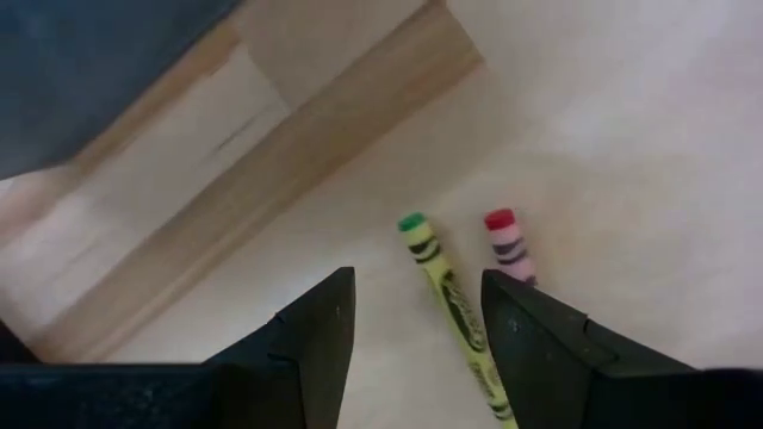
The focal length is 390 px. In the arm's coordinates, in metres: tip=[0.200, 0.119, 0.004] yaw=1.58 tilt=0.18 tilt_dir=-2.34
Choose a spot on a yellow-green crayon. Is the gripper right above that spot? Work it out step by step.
Yellow-green crayon: pixel (452, 299)
Spot straight below the gripper: (422, 274)
Gap right in the picture ≈ 0.010 m
Gap up in the picture ≈ -0.008 m
Picture right, in the arm's axes = (cos(yaw), sin(yaw)) = (cos(1.58), sin(1.58)) = (-0.009, 1.000)
Picture up, in the arm's axes = (-sin(yaw), cos(yaw)) = (-1.000, -0.009)
Move = gap right × picture right + gap up × picture up = 0.010 × (-0.009, 1.000) + (-0.008) × (-1.000, -0.009) = (0.008, 0.010) m
Goal = tip + move = (0.200, 0.119) + (0.008, 0.010) = (0.208, 0.129) m
Distance to move = √(0.008² + 0.010²) = 0.013 m
Lined up (within 0.02 m)? 0.013 < 0.02, so yes
